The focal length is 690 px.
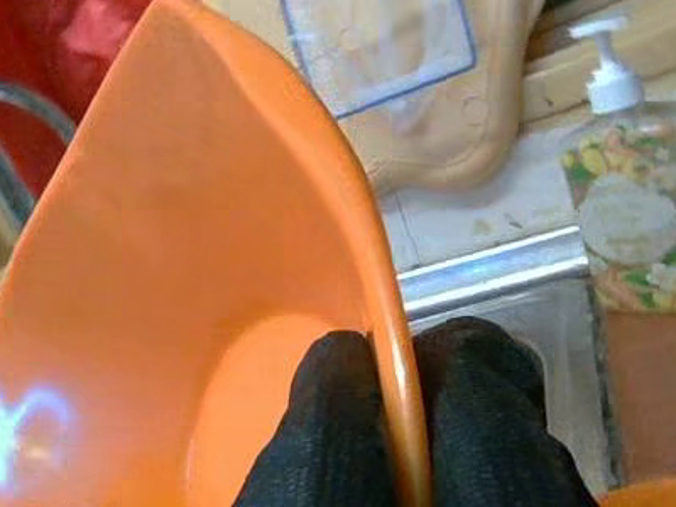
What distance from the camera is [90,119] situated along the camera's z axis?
0.175 m

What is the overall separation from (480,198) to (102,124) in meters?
0.435

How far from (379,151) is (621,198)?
0.701ft

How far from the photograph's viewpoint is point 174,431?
0.208 m

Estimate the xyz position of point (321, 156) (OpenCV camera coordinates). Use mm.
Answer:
(-2, -12, 88)

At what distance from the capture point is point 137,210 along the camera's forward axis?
186 millimetres

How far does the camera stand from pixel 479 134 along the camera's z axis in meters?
0.534

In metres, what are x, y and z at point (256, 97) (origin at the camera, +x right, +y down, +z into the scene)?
(-0.013, -0.024, 0.104)

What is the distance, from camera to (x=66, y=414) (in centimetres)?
21.5

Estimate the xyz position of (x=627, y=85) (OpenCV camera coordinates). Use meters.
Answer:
(0.170, -0.099, 0.402)

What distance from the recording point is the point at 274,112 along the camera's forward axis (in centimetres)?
9.9

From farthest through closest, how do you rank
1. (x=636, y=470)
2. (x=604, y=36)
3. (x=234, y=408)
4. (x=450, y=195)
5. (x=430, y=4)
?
(x=450, y=195)
(x=430, y=4)
(x=604, y=36)
(x=636, y=470)
(x=234, y=408)

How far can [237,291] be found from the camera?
7.21 inches

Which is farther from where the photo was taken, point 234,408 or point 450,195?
point 450,195

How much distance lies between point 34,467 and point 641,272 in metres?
0.355

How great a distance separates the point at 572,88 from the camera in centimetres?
52.5

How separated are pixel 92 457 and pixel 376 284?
0.170m

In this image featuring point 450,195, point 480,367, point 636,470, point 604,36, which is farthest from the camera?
point 450,195

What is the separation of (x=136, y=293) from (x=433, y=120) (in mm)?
383

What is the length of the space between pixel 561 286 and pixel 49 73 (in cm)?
53.5

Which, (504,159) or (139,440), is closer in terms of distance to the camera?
(139,440)

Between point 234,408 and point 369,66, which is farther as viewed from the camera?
point 369,66

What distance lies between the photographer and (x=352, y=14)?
51.5 centimetres
